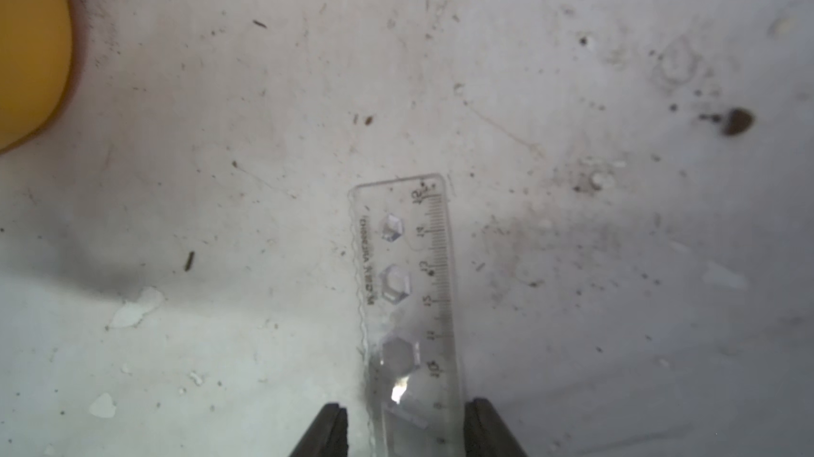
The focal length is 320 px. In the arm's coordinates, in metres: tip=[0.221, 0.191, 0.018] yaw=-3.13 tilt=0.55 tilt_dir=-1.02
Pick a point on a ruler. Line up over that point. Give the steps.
Ruler: at (400, 222)
Going straight down, the gripper lands at: (414, 405)
Error right in the image ~ -0.004 m
Error up in the image ~ 0.055 m
Image right, in the arm's axes = (cos(yaw), sin(yaw)) = (cos(-3.13), sin(-3.13)) = (-1.000, -0.012)
Image up, in the arm's axes = (-sin(yaw), cos(yaw)) = (0.012, -1.000)
Move = error right * image right + error up * image up = -0.004 * (-1.000, -0.012) + 0.055 * (0.012, -1.000) = (0.005, -0.055) m
New position = tip + move = (0.221, 0.191) + (0.005, -0.055) = (0.226, 0.136) m
Length of the move = sqrt(0.005**2 + (-0.055)**2) = 0.055 m
Already lined up (within 0.02 m)? 0.055 >= 0.02, so no
